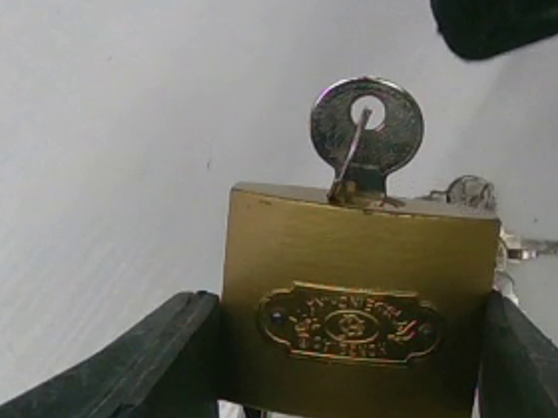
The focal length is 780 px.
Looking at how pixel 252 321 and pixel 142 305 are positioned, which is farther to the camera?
pixel 142 305

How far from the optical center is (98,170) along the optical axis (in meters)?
0.27

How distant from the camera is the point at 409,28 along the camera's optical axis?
0.28 meters

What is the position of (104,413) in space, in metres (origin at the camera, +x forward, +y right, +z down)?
(0.090, -0.019, 0.023)

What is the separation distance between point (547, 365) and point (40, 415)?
65 mm

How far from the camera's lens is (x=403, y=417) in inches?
3.36

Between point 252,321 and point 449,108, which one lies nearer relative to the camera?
point 252,321

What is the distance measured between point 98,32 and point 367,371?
217mm

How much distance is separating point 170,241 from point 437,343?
14.6 centimetres

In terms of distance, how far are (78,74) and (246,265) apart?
0.549ft

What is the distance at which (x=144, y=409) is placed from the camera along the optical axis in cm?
9.3

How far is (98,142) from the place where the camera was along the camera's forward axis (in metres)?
0.28

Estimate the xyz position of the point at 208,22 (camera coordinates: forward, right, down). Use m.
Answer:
(0.285, -0.025, -0.066)

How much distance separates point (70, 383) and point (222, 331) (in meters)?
0.04

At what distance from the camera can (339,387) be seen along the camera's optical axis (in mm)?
110

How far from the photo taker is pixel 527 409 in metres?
0.10

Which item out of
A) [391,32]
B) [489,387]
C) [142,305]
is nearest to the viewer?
[489,387]

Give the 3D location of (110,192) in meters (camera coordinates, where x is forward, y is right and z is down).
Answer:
(0.269, -0.055, -0.006)

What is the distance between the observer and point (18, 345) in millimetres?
257

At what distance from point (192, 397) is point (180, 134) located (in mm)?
168

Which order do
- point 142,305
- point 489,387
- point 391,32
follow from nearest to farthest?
point 489,387, point 142,305, point 391,32

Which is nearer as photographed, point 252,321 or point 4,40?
point 252,321

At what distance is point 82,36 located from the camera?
28.7 centimetres
